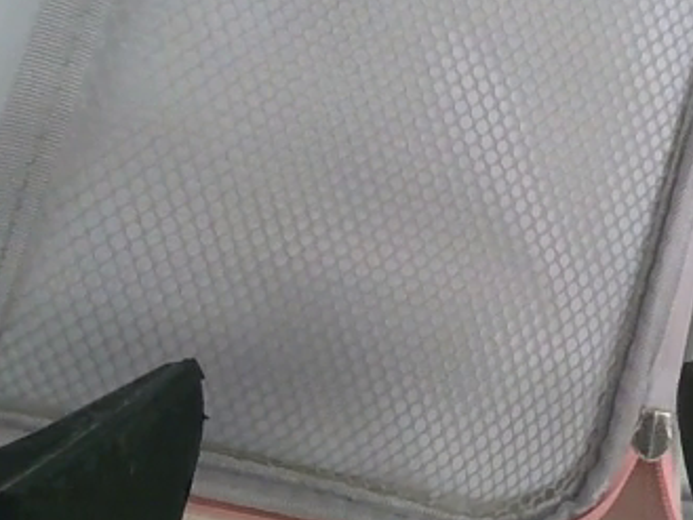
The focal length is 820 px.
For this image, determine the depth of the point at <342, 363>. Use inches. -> approx. 7.9in
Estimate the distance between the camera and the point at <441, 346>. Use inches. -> approx. 7.9in
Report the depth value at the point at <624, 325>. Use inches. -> approx. 8.1in
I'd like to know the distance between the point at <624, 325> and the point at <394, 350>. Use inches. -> approx. 2.4in
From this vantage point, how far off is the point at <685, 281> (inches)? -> approx. 8.2in
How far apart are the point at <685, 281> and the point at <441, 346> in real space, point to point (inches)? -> approx. 2.7in
